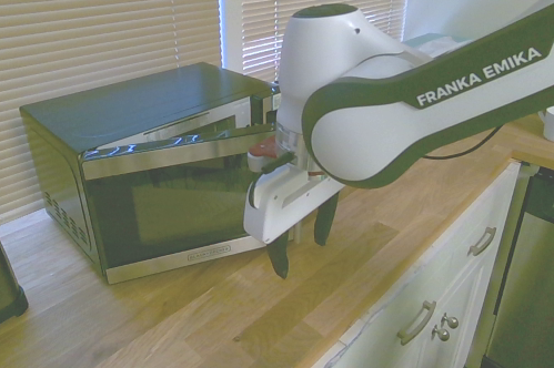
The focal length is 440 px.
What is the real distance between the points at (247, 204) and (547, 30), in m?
0.331
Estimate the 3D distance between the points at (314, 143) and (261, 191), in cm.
12.9
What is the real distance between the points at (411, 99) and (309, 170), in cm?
19.5
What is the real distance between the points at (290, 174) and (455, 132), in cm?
21.3
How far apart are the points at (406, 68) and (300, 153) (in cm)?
15.3
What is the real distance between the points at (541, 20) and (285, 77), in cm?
24.2
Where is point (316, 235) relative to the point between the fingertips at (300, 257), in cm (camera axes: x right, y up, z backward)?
2.6, 2.6, -2.2
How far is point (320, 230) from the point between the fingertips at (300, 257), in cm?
4.9
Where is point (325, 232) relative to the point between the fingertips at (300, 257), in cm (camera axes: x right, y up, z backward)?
3.7, 3.5, -0.6
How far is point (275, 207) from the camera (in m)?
0.494
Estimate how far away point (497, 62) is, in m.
0.298
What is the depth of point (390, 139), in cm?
34.3
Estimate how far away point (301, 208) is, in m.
0.538
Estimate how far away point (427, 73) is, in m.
0.323
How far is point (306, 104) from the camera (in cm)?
46.8
